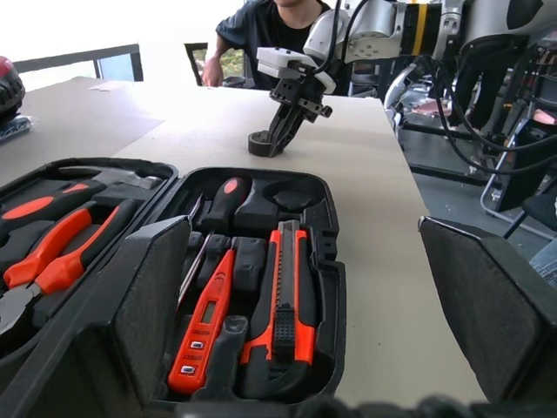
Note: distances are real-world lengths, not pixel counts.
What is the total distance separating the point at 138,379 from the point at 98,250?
0.625ft

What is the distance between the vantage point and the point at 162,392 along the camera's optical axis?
0.512 ft

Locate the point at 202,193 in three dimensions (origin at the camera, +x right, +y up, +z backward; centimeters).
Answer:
(-6.9, 1.6, -31.7)

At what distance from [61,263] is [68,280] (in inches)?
0.55

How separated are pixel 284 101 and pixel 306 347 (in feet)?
1.032

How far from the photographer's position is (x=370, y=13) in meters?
0.358

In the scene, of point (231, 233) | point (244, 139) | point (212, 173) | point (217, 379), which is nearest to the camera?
point (217, 379)

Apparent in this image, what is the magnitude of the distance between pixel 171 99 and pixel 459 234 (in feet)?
2.517

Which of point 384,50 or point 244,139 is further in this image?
point 244,139

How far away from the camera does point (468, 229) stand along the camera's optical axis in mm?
81

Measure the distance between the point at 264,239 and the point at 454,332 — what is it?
0.185 m

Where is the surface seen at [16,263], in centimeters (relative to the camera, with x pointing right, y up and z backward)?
(-17.0, -3.4, -22.1)

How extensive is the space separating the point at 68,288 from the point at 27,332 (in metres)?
0.029

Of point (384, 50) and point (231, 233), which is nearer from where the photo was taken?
point (231, 233)

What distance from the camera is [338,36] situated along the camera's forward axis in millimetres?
373

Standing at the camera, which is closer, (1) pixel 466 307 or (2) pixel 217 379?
(1) pixel 466 307

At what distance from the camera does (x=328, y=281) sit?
216 mm

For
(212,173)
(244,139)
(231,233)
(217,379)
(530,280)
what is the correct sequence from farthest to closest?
(244,139) > (212,173) > (231,233) > (217,379) > (530,280)

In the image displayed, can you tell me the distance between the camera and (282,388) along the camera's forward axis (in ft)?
0.529

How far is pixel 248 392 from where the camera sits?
160 millimetres

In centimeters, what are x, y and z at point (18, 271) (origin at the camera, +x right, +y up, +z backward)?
(-15.9, -3.7, -20.8)

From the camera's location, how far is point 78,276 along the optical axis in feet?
0.696

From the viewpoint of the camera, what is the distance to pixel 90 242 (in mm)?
233
